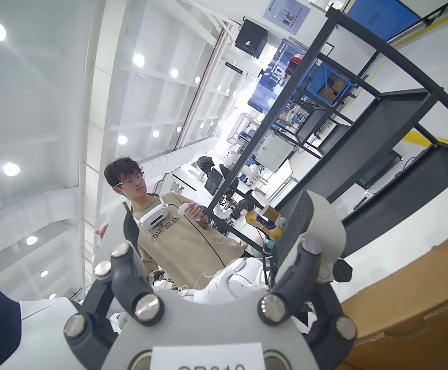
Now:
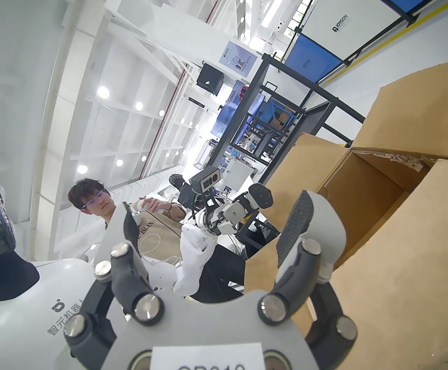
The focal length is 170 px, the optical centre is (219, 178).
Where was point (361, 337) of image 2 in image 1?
out of view
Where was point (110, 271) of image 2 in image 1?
on the gripper
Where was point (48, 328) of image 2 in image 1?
out of view
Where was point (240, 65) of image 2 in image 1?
[289, 20]
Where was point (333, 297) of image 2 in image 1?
on the gripper
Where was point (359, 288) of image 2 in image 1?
out of view
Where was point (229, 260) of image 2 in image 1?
hidden
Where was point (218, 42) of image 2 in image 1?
out of view
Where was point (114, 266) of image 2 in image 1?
on the gripper
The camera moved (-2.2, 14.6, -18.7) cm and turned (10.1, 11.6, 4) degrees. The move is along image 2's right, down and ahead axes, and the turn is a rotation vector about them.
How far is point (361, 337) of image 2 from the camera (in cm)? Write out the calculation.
In image 1: out of view, so can't triangulate
Estimated depth ≈ 14.2 cm
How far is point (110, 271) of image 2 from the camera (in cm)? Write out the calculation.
In image 1: it moves with the camera, so can't triangulate
Estimated depth ≈ 7.2 cm
